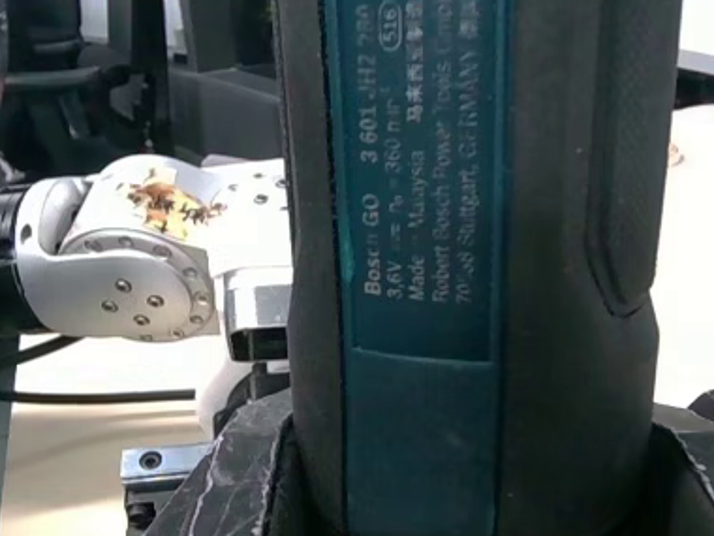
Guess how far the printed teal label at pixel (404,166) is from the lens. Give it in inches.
around 2.4in
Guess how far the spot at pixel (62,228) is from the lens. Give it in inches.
around 10.5in
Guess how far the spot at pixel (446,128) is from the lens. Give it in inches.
around 2.3in
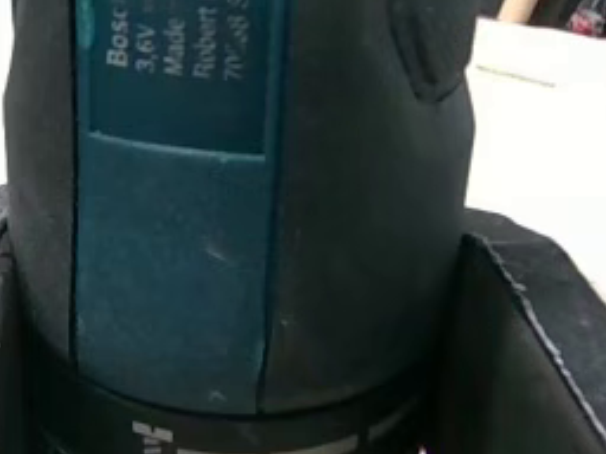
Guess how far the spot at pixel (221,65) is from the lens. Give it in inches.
around 2.3in
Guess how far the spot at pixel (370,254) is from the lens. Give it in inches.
around 2.7in
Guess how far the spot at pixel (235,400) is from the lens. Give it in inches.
around 2.8in
